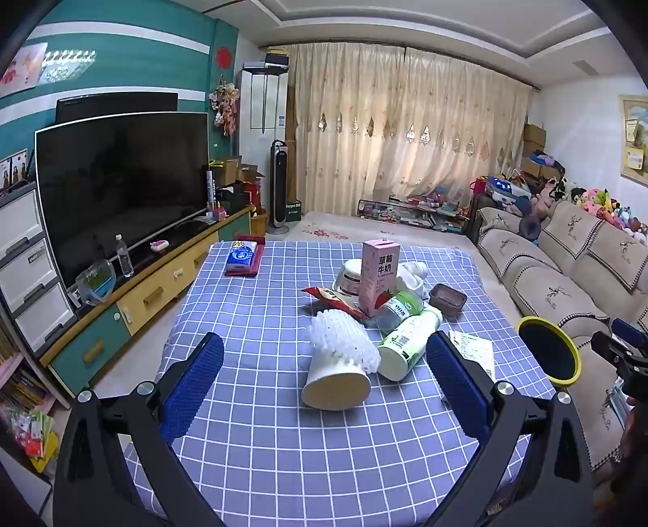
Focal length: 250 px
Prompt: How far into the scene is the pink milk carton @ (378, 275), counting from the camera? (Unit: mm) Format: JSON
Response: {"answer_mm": 380}

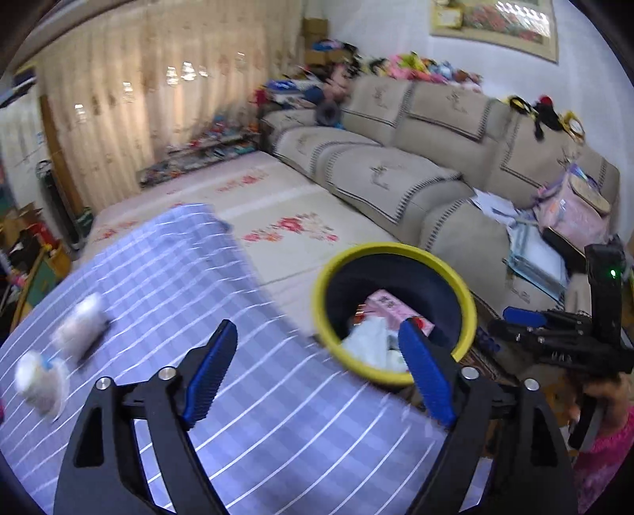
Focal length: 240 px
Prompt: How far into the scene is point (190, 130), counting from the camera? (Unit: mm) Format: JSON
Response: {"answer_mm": 2076}

